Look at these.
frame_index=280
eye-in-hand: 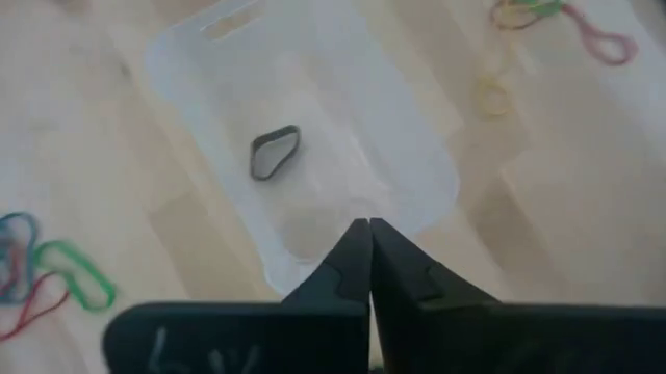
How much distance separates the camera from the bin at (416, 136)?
30.1 cm.
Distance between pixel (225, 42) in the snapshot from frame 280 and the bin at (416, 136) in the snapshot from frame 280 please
19.3 cm.
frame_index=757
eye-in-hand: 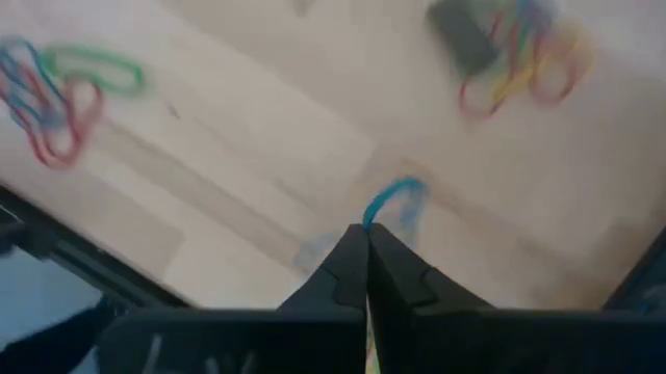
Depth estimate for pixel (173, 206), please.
26.2 cm.
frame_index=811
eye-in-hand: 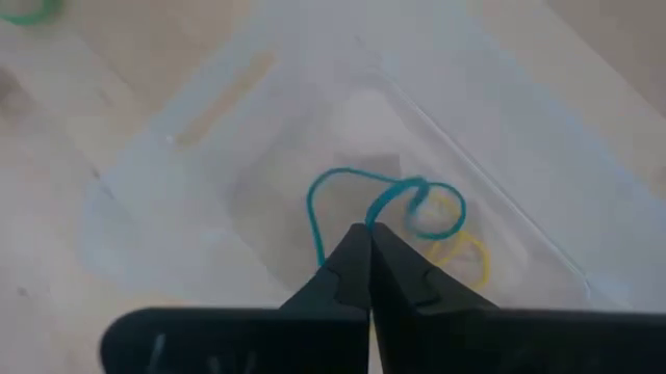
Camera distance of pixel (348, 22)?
17.5 cm.
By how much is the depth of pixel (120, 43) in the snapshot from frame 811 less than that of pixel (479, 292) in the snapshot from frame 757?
6.1 cm.
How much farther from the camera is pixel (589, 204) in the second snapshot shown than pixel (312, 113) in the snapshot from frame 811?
6.6 cm.
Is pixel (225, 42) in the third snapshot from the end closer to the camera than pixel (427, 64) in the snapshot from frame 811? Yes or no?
No.
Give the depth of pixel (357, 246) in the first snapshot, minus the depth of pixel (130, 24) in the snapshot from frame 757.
-16.6 cm.
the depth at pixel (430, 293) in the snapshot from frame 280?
6.3 cm.
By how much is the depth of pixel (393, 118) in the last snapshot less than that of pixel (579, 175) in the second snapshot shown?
7.1 cm.
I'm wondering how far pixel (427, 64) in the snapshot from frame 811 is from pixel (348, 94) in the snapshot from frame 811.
4.2 cm.
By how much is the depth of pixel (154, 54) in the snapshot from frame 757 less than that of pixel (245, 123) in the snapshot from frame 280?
4.3 cm.
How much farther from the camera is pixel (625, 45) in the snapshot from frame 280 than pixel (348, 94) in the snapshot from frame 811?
14.5 cm.
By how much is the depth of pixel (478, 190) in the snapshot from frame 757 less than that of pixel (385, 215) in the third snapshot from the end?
3.9 cm.
